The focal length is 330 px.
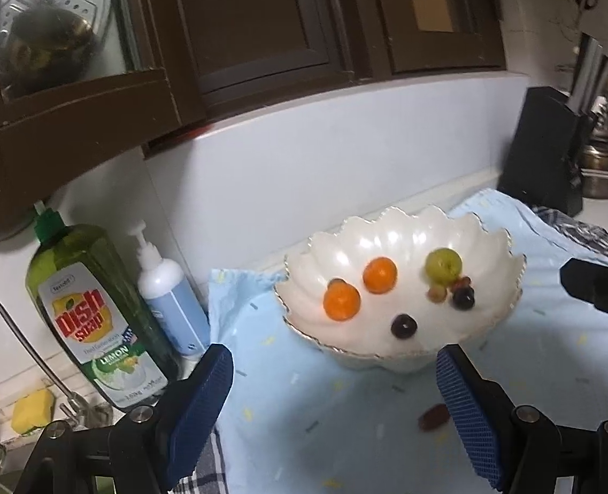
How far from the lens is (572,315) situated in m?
0.278

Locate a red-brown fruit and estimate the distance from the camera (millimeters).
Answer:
(432, 417), 237 millimeters

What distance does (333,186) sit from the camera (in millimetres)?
466

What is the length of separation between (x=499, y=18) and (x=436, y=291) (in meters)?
0.682

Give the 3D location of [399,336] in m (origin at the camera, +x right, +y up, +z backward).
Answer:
(0.100, -0.093, -0.325)

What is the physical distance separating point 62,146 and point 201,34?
0.383 m

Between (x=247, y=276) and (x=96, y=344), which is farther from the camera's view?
(x=247, y=276)

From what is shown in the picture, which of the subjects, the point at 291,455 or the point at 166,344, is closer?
the point at 291,455

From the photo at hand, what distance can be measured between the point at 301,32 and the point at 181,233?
406mm

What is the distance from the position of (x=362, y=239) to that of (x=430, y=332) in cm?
18.3

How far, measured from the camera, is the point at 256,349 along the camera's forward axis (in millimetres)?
383

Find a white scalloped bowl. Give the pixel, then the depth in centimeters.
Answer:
(456, 230), 41.5 centimeters

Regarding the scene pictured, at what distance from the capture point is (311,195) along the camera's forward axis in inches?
18.06

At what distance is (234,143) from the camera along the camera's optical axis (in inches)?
15.38

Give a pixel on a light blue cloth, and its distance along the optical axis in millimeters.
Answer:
[365, 460], 227 millimeters

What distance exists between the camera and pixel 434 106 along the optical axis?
480mm

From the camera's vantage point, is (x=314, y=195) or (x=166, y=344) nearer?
(x=166, y=344)

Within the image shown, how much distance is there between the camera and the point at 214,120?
1.358 feet

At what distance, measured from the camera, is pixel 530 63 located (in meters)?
0.529

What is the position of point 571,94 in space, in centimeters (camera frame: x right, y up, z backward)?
(39.7, 24.2, -33.5)
